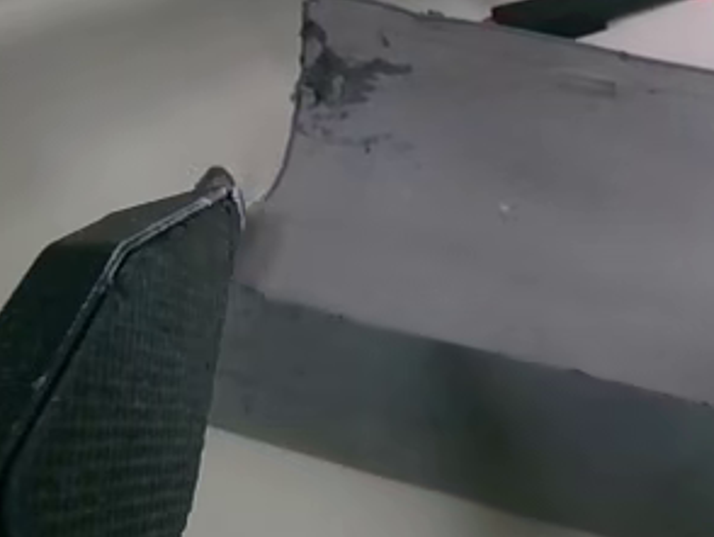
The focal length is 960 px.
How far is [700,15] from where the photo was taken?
31.1 cm

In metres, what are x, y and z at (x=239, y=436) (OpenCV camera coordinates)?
(-0.023, 0.034, 0.204)

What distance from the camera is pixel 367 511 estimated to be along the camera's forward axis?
19.1cm

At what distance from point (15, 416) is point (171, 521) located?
0.026 meters

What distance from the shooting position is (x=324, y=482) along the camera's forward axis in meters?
0.196

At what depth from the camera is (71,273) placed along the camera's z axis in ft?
0.249

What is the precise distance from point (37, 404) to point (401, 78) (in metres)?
0.200

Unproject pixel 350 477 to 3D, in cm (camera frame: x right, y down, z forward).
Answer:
(0.0, 4.1, 19.6)

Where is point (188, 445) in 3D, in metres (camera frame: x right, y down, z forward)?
(-0.015, 0.015, 0.090)

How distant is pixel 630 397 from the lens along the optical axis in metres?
0.184

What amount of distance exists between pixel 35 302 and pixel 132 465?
0.048ft

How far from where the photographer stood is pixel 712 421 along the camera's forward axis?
179 mm

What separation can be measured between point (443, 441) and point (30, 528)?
0.134 metres

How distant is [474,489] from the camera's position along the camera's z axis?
0.623ft

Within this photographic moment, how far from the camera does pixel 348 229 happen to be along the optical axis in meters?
0.235

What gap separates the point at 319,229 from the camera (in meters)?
0.236
